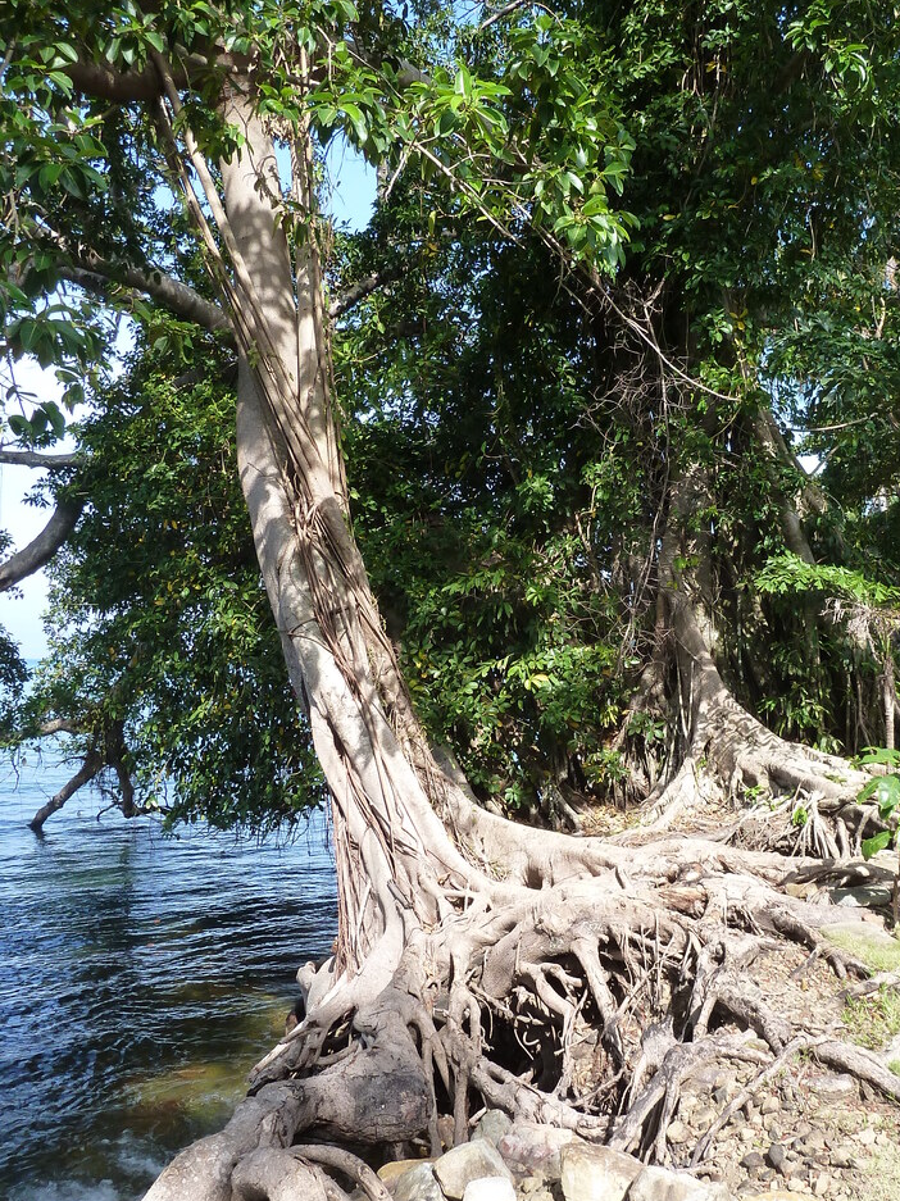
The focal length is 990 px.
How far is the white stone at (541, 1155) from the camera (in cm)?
468.4
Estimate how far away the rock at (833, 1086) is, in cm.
439.1
